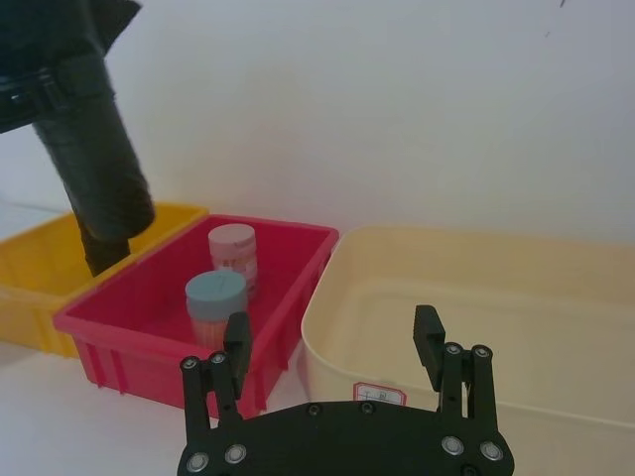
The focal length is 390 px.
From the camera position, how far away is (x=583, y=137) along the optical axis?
401 millimetres

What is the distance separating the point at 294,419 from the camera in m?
0.11

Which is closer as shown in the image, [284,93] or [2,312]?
[2,312]

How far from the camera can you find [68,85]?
0.591 feet

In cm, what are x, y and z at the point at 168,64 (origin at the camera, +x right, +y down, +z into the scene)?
(-19.7, -22.6, 50.4)

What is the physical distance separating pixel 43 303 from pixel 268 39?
0.36 meters

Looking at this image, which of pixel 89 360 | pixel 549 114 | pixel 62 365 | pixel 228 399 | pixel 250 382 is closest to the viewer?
pixel 228 399

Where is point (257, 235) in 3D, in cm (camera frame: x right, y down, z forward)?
(-7.7, -0.3, 48.5)

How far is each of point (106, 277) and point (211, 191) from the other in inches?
9.13

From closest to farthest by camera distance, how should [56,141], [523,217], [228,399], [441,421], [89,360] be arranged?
1. [441,421]
2. [228,399]
3. [56,141]
4. [89,360]
5. [523,217]

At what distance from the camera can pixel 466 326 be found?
0.40 m

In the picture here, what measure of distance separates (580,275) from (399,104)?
0.27 m

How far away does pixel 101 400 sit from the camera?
319mm

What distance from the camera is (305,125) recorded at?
0.48 m

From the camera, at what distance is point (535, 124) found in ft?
1.34

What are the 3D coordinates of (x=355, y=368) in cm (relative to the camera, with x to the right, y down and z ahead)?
(3.4, 12.1, 36.1)

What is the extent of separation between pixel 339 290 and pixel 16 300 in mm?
294

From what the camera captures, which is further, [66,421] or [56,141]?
[66,421]

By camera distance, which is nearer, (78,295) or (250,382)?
(250,382)

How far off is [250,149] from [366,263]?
21.6cm

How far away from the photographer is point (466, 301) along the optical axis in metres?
0.44

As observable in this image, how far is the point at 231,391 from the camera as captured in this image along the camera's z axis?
0.450 feet

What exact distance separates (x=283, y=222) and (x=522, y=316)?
290 millimetres
